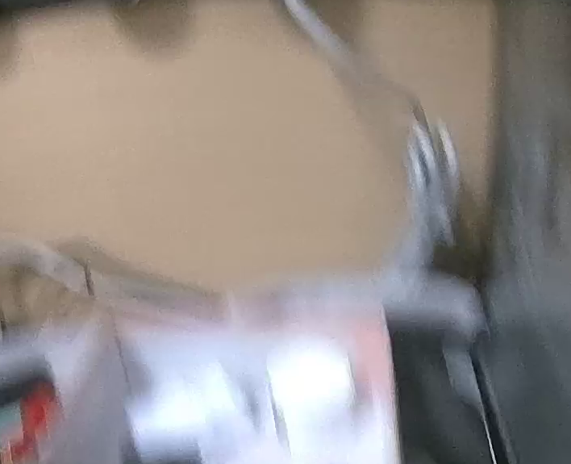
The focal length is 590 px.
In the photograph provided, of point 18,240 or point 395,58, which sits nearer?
point 395,58

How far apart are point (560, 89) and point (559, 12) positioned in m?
0.040

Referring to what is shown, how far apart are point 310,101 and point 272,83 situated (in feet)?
0.103

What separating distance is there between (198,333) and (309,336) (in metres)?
0.076

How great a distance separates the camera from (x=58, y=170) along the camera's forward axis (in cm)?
49.6

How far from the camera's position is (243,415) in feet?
1.326

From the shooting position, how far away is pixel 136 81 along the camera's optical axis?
18.25 inches

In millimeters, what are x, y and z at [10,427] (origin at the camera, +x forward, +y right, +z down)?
(402, -208, 138)

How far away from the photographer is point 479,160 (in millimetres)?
457

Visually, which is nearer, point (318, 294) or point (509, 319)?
point (509, 319)

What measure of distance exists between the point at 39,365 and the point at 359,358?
26.0 centimetres

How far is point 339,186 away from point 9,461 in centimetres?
32.4

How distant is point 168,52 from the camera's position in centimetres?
45.2

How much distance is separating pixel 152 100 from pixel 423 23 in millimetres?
216

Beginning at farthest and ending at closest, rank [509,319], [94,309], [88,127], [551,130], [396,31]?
[94,309]
[88,127]
[396,31]
[509,319]
[551,130]

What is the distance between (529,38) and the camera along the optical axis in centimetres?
30.9

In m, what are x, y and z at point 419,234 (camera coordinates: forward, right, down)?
(0.437, 0.098, 0.000)

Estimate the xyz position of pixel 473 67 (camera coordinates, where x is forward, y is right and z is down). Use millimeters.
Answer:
(432, 139, -129)

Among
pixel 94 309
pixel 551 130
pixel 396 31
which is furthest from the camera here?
pixel 94 309

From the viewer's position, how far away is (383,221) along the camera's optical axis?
1.592ft

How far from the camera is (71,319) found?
0.546 m

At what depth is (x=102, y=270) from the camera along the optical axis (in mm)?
527
